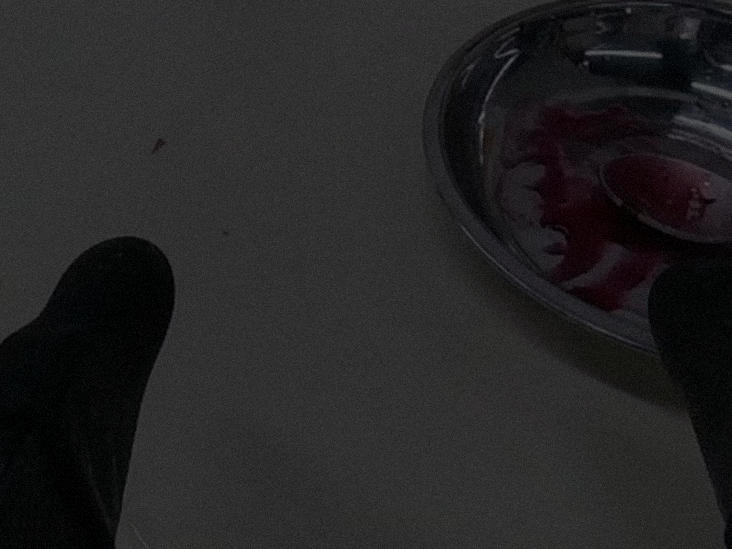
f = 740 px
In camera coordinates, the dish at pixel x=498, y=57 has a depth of 22 cm.
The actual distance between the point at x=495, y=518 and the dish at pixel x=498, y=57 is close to 14 cm.
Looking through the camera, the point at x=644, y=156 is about 22 cm away.
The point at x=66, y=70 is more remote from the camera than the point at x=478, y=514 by 9 cm.
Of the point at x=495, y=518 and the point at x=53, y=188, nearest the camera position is the point at x=495, y=518.
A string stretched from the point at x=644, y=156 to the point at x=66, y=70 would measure 19 cm.
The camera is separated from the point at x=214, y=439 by 17 cm.
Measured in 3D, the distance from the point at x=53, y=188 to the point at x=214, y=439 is 10 cm.
